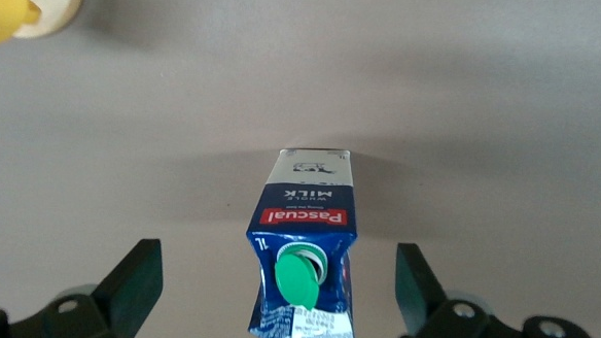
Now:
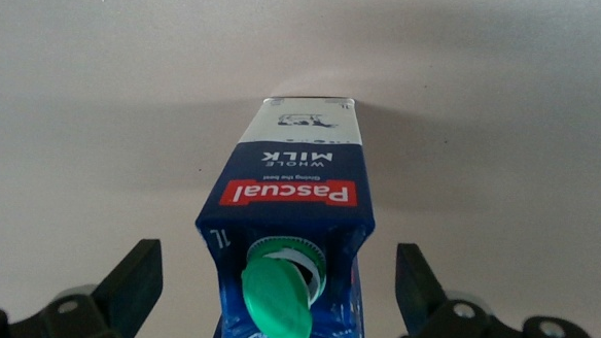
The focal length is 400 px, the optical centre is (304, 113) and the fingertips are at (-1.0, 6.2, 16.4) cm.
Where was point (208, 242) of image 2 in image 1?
[254, 246]
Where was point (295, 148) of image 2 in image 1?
[306, 188]
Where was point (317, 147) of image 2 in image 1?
[321, 187]
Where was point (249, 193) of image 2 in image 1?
[278, 216]
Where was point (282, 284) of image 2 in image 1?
[301, 270]
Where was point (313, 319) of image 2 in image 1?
[318, 295]
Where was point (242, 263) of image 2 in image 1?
[274, 259]
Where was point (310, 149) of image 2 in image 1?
[316, 189]
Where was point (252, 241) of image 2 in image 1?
[281, 246]
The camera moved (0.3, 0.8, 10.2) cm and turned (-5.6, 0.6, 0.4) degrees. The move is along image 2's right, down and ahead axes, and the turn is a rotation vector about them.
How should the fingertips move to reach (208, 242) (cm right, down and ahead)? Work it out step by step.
In image 1: (254, 246)
Lens distortion: small
With the camera's turn undone = (254, 246) rotated by (5.6, -0.6, -0.4) degrees = (252, 204)
Parallax in x = 252 - 208 = 44 px
Pixels from centre = 252 - 304 = -52 px
Depth = (focal length * move right - pixels from centre * move ahead) / parallax = (400 * 0.3 - (-52) * 10.2) / 44 = (120 - (-530.4)) / 44 = 650.4 / 44 = 14.8 cm
Right of the camera = (x - centre x) * depth / focal length = (208 - 304) * 14.8 / 400 = -3.6 cm
Down from the camera = (y - centre y) * depth / focal length = (242 - 113) * 14.8 / 400 = 4.8 cm
From the fingertips = (right, down, depth) - fingertips = (-3.6, 4.8, 14.8) - (-1.0, 6.2, 16.4) = (-2.6, -1.4, -1.6) cm
Between the fingers? maybe
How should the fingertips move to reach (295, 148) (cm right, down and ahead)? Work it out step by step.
In image 1: (306, 188)
Lens distortion: small
With the camera's turn undone = (306, 188) rotated by (5.6, -0.6, -0.4) degrees = (302, 148)
Parallax in x = 302 - 295 = 7 px, too small to triangulate
Depth ≈ 21.7 cm
Right of the camera = (x - centre x) * depth / focal length = (295 - 304) * 21.7 / 400 = -0.5 cm
Down from the camera = (y - centre y) * depth / focal length = (148 - 113) * 21.7 / 400 = 1.9 cm
From the fingertips = (right, down, depth) - fingertips = (-0.5, 1.9, 21.7) - (-1.0, 6.2, 16.4) = (0.5, -4.3, 5.3) cm
Between the fingers? no
